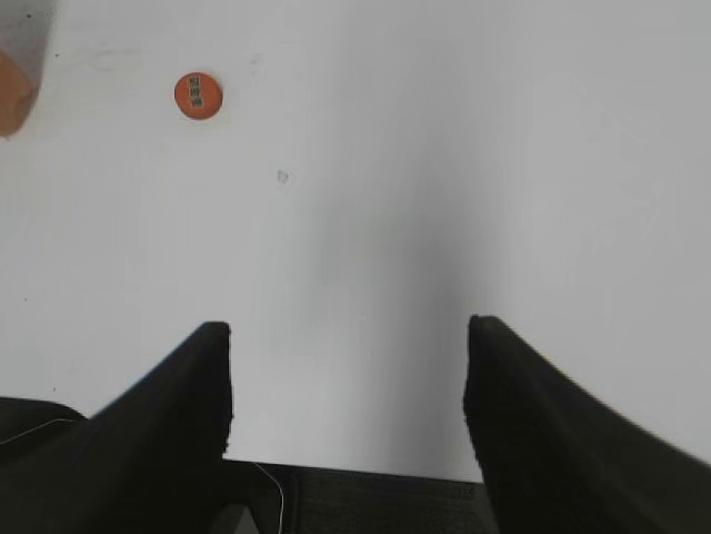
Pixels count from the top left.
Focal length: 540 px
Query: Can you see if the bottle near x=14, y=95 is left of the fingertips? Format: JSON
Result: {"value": true}
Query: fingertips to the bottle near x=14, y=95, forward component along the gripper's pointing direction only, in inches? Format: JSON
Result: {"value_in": 9.8}
